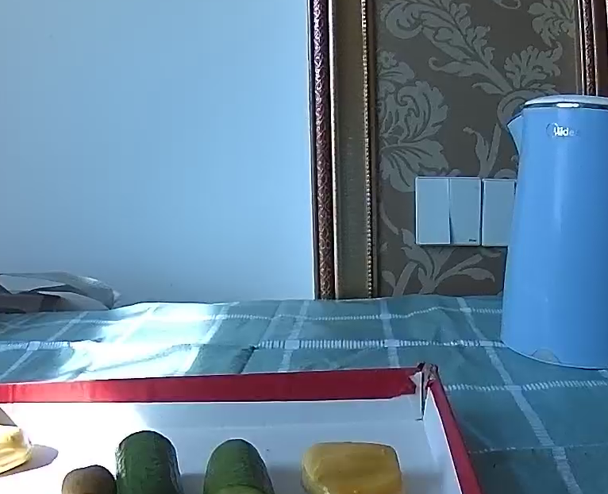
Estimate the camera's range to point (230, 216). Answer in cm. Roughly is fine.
roughly 82 cm
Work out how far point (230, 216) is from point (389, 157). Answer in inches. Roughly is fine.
roughly 9 in
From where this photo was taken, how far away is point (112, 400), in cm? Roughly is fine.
roughly 37 cm
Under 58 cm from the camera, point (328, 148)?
no
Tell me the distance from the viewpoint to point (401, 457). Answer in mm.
roughly 314 mm
